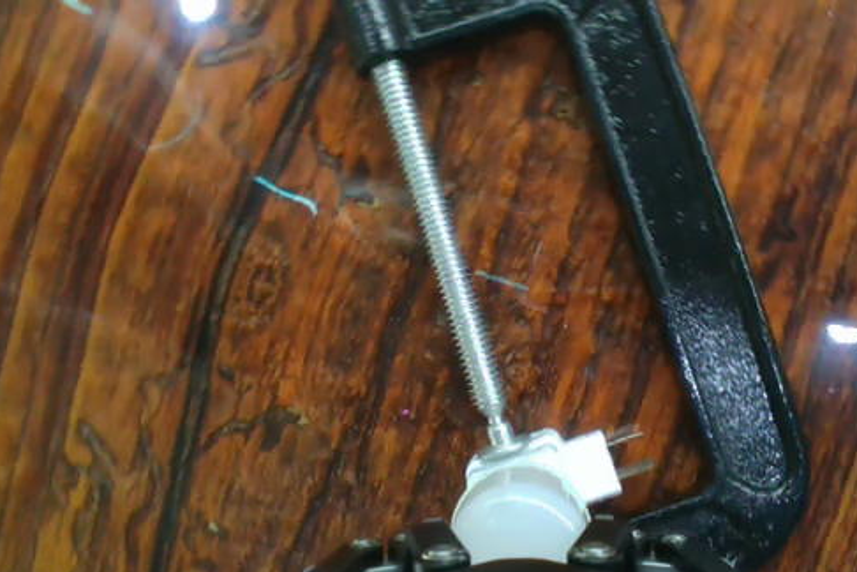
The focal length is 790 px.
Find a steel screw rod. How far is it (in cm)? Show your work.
Location: (439, 221)
Opposite edges: (384, 61), (498, 426)
Span in pixels = sqrt((498 - 384)^2 + (426 - 61)^2) = 382 px
Actual span ≈ 16.4 cm
Depth = focal length * actual span / span in pixels = 790 * 16.4 / 382 = 33.9 cm
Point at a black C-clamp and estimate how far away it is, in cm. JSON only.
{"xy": [715, 371], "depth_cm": 34.8}
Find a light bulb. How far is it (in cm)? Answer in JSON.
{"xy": [519, 512], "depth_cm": 22.7}
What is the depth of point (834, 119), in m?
0.357
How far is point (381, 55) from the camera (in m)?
0.337
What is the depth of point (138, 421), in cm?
36.8
